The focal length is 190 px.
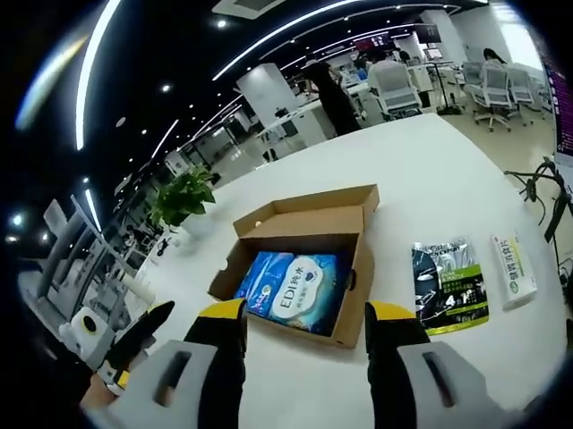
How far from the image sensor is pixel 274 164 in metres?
1.055

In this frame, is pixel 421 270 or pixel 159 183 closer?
pixel 421 270

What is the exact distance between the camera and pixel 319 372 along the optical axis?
21.0cm

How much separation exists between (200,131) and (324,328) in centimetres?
643.2

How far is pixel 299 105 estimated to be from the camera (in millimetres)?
4848

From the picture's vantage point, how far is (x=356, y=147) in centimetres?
70.4

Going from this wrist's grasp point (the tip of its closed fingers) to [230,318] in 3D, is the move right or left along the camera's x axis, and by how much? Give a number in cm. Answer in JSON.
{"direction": "left", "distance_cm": 4.5}

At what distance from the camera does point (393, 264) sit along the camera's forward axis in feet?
0.948

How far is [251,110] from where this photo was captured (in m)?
5.021

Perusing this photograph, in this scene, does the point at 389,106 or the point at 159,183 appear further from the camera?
the point at 159,183

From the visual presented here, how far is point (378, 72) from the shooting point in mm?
1460

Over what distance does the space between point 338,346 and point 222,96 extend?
6.348 meters

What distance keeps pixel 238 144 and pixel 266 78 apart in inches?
86.01

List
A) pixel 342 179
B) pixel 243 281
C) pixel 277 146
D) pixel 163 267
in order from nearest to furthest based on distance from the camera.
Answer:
pixel 243 281
pixel 342 179
pixel 163 267
pixel 277 146

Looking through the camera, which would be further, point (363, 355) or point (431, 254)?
point (431, 254)

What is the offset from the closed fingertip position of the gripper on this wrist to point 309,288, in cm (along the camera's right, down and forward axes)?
(0.0, 4.9, 14.1)

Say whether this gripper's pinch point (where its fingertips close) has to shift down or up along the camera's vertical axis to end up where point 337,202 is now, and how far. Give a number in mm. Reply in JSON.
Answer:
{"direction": "up", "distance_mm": 94}

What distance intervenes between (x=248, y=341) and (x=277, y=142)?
498.5 cm

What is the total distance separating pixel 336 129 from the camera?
8.136 ft

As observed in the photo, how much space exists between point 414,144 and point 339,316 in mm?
601

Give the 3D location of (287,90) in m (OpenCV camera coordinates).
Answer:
(-0.409, -3.784, 4.617)

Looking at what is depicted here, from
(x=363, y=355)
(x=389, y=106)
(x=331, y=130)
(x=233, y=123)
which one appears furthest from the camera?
(x=233, y=123)

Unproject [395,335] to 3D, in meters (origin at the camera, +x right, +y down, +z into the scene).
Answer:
(0.044, 0.055, 0.068)

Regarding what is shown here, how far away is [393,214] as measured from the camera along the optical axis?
37.0cm

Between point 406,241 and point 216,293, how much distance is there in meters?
0.396

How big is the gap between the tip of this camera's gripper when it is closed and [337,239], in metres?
0.171

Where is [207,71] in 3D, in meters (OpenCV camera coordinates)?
(-2.050, -3.213, 2.745)
